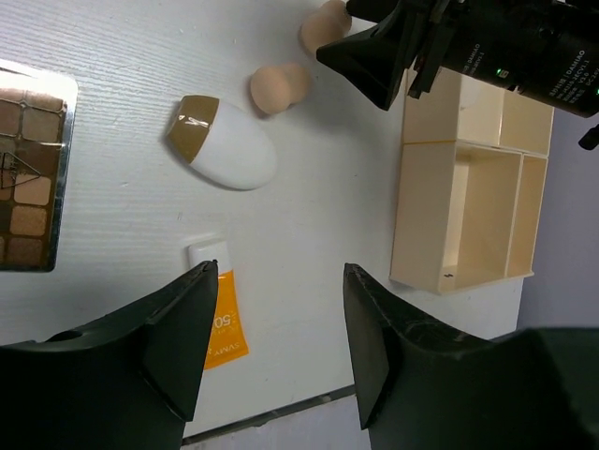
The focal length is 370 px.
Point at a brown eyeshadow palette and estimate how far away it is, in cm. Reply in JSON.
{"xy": [38, 98], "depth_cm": 23.5}
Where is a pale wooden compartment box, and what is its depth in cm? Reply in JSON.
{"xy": [469, 205], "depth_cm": 52.0}
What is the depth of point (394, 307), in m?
0.096
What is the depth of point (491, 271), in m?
0.493
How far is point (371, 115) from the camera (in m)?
0.404
